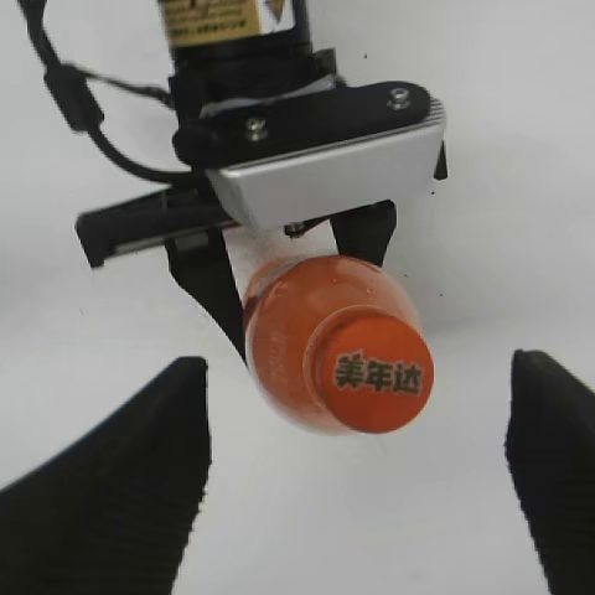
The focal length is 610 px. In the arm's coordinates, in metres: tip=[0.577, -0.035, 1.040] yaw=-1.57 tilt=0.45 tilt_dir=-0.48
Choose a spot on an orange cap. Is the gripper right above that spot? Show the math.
Orange cap: at (373, 362)
Spot straight below the gripper: (341, 380)
Offset right in the picture ≈ 0.007 m
Offset up in the picture ≈ 0.004 m
Picture right, in the arm's axes = (cos(yaw), sin(yaw)) = (cos(-1.57), sin(-1.57)) = (0.001, -1.000)
Picture up, in the arm's axes = (-sin(yaw), cos(yaw)) = (1.000, 0.001)
Move = offset right × picture right + offset up × picture up = 0.007 × (0.001, -1.000) + 0.004 × (1.000, 0.001) = (0.004, -0.007) m
Goal = tip + move = (0.577, -0.035) + (0.004, -0.007) = (0.581, -0.042) m
Length of the move = √(0.004² + (-0.007)²) = 0.008 m
Lined up (within 0.02 m)? 0.008 < 0.02, so yes
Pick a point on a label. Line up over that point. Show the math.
Label: at (195, 21)
Spot straight below the gripper: (341, 380)
Offset right in the picture ≈ -0.034 m
Offset up in the picture ≈ 0.111 m
Picture right, in the arm's axes = (cos(yaw), sin(yaw)) = (cos(-1.57), sin(-1.57)) = (0.001, -1.000)
Picture up, in the arm's axes = (-sin(yaw), cos(yaw)) = (1.000, 0.001)
Move = offset right × picture right + offset up × picture up = -0.034 × (0.001, -1.000) + 0.111 × (1.000, 0.001) = (0.111, 0.034) m
Goal = tip + move = (0.577, -0.035) + (0.111, 0.034) = (0.688, -0.001) m
Length of the move = √(0.111² + 0.034²) = 0.116 m
Lined up to begin with (within 0.02 m)? 0.116 ≥ 0.02, so no
